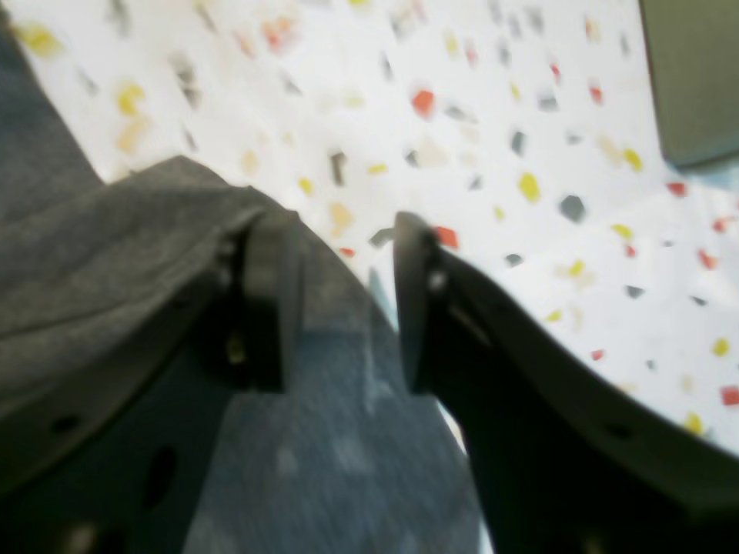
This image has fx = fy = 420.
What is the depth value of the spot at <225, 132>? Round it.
Approximately 17 centimeters.
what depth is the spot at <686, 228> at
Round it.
Approximately 21 centimeters.
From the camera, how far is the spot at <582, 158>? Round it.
Approximately 20 centimeters.
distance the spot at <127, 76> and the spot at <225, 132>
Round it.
Approximately 4 centimeters.
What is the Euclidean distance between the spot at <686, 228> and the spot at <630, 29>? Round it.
Approximately 10 centimeters.
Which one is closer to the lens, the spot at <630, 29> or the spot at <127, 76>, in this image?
The spot at <127, 76>.
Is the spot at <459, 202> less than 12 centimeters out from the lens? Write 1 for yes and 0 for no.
0
